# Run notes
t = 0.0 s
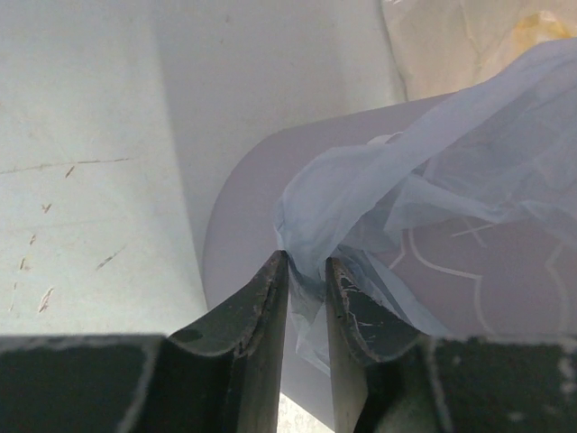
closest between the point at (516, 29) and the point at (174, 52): point at (174, 52)
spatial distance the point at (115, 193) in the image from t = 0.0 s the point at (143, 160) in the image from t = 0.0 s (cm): 2.3
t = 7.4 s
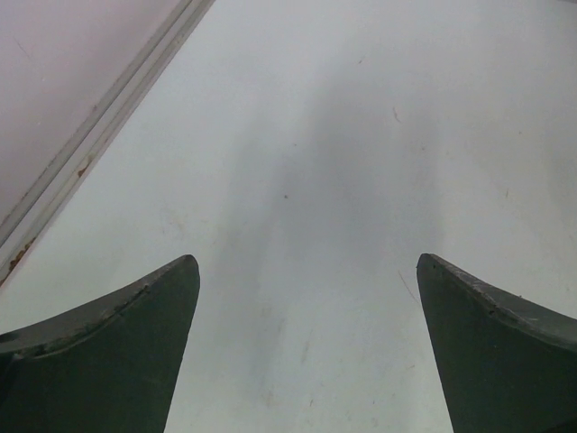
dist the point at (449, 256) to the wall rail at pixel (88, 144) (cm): 29.5
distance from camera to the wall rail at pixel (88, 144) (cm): 32.8
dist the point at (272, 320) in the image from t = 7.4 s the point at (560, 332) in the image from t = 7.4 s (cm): 17.3
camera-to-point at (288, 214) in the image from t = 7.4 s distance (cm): 26.7
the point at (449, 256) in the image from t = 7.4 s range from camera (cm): 24.7
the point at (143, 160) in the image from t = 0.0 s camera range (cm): 21.0
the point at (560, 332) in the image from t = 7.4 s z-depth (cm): 7.1
